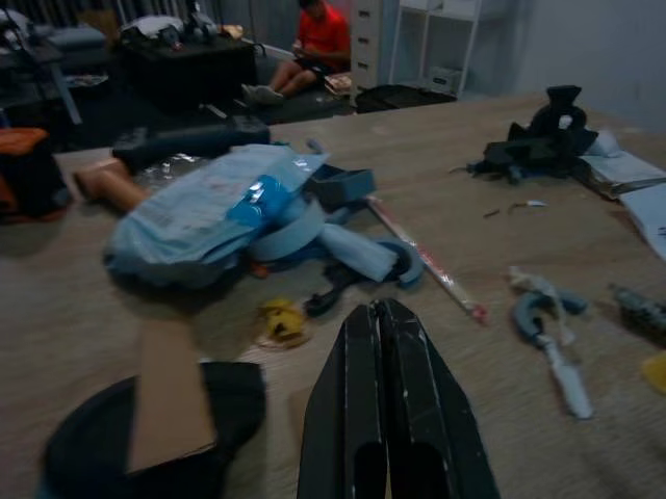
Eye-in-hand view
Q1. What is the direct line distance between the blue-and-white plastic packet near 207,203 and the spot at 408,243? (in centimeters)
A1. Around 18.4 cm, point to point.

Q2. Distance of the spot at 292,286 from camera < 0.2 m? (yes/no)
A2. No.

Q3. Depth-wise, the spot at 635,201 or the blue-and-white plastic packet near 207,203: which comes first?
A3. The blue-and-white plastic packet near 207,203 is nearer the lens.

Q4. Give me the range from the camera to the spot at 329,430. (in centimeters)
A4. About 7.0 cm from the camera.

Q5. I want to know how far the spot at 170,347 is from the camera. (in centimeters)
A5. Roughly 28.1 cm.

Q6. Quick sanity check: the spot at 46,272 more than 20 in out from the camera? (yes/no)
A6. No.

